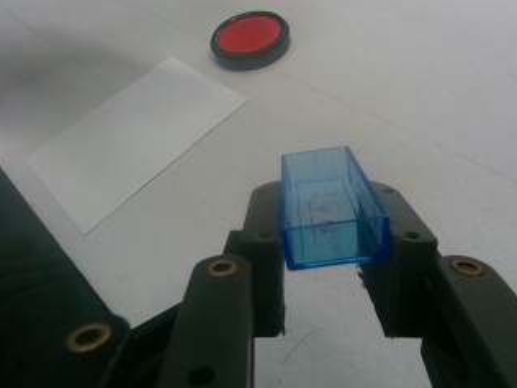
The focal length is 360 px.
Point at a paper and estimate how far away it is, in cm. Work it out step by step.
Pixel: (97, 162)
Opposite edges: (54, 197), (205, 77)
Apparent size = √((205 - 54)² + (197 - 77)²) = 193 px
Physical size ≈ 14.6 cm
Distance = focal length · physical size / apparent size = 360 · 14.6 / 193 = 27.2 cm
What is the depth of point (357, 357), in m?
0.16
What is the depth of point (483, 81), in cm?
24.9
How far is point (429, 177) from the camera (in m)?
0.21
